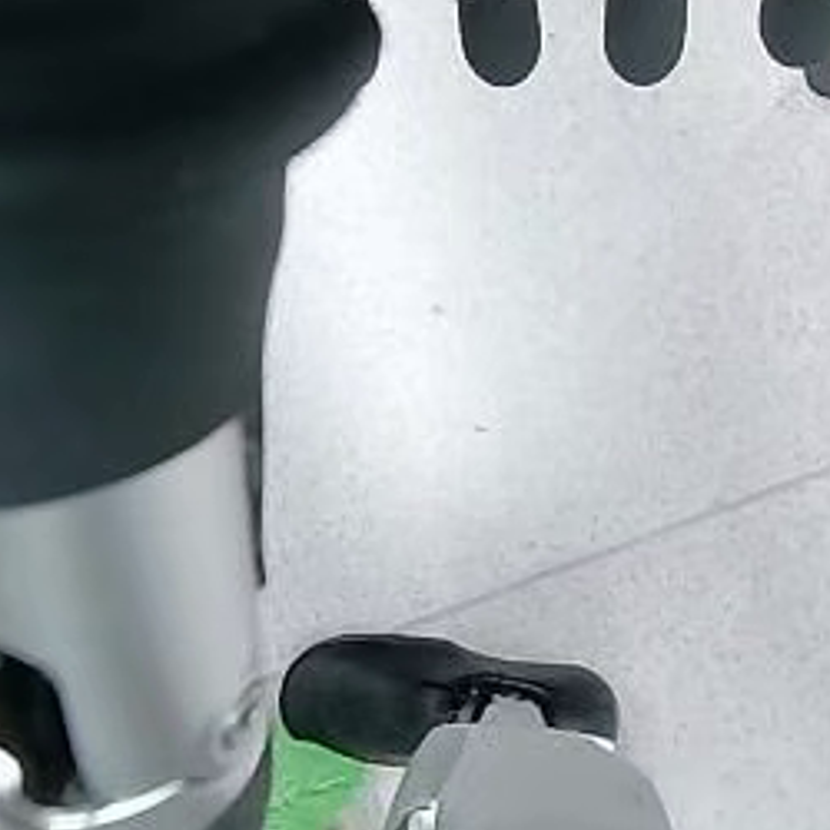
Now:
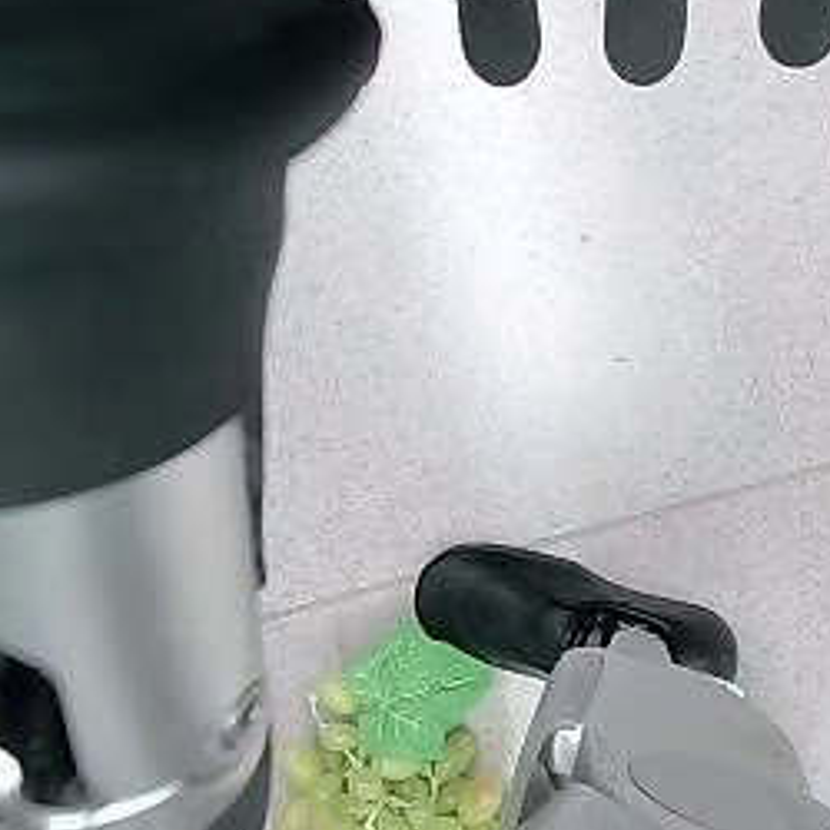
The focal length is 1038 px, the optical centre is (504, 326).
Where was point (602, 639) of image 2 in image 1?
[474, 713]
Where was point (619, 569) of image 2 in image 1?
[491, 642]
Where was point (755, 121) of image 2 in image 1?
[596, 187]
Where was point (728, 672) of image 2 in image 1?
[606, 731]
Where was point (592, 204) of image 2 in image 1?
[442, 275]
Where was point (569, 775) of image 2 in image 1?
out of view
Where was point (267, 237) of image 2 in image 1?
on the gripper
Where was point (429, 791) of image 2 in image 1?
out of view
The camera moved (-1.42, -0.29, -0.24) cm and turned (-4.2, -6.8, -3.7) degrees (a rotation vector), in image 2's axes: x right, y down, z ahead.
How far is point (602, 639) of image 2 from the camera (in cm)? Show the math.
In image 1: (474, 713)
Lens distortion: small
Without the rotation = (474, 713) rotated by (4.2, 6.8, 3.7) degrees = (575, 630)
Shift in x = 575 − 602 = -27 px
Pixels from centre = 575 − 504 = 71 px
Depth = (focal length × move right − pixels from centre × move ahead) / shift = (1038 × (-1.42) − 71 × (-0.24)) / (-27) = (-1473.96 − (-17.04)) / (-27) = -1456.92 / (-27) = 54.0 cm
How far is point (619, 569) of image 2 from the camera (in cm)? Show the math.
In image 1: (491, 642)
Lens distortion: small
Without the rotation = (491, 642) rotated by (4.2, 6.8, 3.7) degrees = (596, 564)
Shift in x = 596 − 619 = -23 px
Pixels from centre = 596 − 504 = 92 px
Depth = (focal length × move right − pixels from centre × move ahead) / shift = (1038 × (-1.42) − 92 × (-0.24)) / (-23) = (-1473.96 − (-22.08)) / (-23) = -1451.88 / (-23) = 63.1 cm
